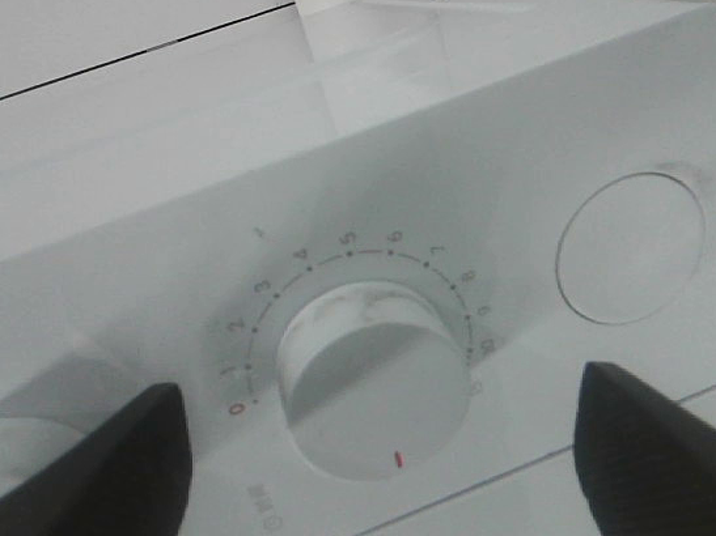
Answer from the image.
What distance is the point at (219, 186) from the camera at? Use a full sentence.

From the viewpoint of this photo, the point at (219, 186) is 11.9 centimetres away.

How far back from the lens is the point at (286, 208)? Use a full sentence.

Relative to the camera, the point at (286, 208) sits at a depth of 12.3 centimetres.

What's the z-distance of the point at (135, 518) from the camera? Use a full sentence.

In camera coordinates, the point at (135, 518) has a depth of 10.4 centimetres.

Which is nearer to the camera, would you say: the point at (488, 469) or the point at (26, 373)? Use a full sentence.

Checking the point at (488, 469) against the point at (26, 373), the one with less depth is the point at (26, 373).

